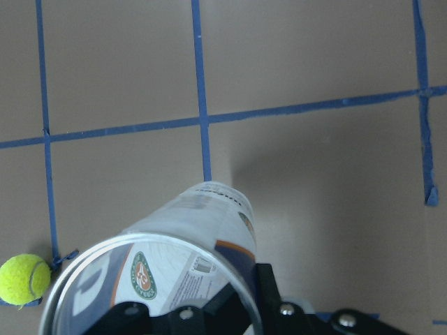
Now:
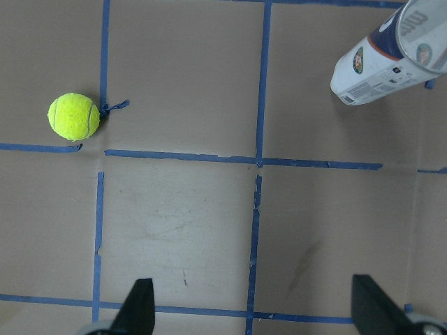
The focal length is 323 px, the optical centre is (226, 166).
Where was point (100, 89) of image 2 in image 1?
[51, 240]
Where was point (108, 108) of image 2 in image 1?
[59, 260]
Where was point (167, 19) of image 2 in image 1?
[104, 159]
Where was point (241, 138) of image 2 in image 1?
hidden
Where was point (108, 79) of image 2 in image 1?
[57, 228]
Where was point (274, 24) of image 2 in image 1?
[214, 149]
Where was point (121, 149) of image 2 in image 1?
hidden
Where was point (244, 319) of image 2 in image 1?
out of view
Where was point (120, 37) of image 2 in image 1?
[63, 184]
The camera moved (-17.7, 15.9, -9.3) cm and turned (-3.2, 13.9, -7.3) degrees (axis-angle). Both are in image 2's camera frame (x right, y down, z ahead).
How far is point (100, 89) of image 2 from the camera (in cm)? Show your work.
In image 1: (51, 240)
Lens distortion: small
Corrected for the turn = (51, 240) rotated by (3.2, -13.9, 7.3) degrees = (-75, 201)
Parallax in x = -75 - 100 = -175 px
Pixels from centre = -75 - 226 = -301 px
Depth = (focal length × move right - pixels from centre × move ahead) / parallax = (323 × (-17.7) - (-301) × (-9.3)) / (-175) = (-5717.1 - 2799.3) / (-175) = -8516.4 / (-175) = 48.7 cm
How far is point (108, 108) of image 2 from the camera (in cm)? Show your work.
In image 1: (59, 260)
Lens distortion: small
Corrected for the turn = (59, 260) rotated by (3.2, -13.9, 7.3) degrees = (-66, 225)
Parallax in x = -66 - 108 = -174 px
Pixels from centre = -66 - 226 = -292 px
Depth = (focal length × move right - pixels from centre × move ahead) / parallax = (323 × (-17.7) - (-292) × (-9.3)) / (-174) = (-5717.1 - 2715.6) / (-174) = -8432.7 / (-174) = 48.5 cm
